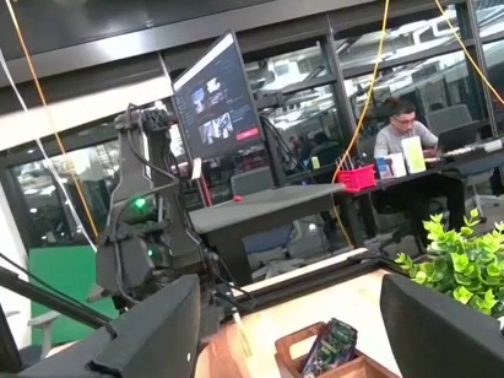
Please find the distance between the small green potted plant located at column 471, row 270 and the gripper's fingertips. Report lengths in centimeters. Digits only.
30.9
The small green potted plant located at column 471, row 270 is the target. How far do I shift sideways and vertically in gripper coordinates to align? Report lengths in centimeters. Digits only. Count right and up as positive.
(17.8, -11.3)
